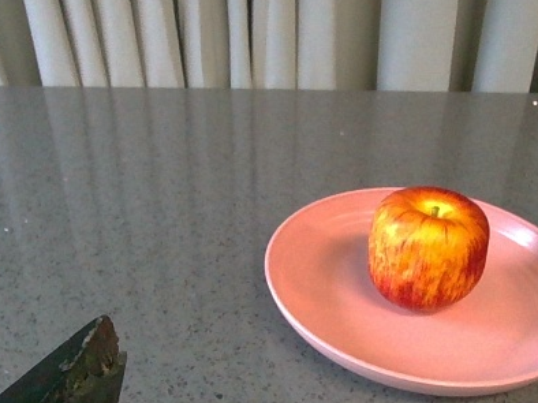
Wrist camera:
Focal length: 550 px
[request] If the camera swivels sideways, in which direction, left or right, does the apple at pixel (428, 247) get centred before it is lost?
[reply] right
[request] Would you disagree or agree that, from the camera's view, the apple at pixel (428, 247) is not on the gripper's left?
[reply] agree
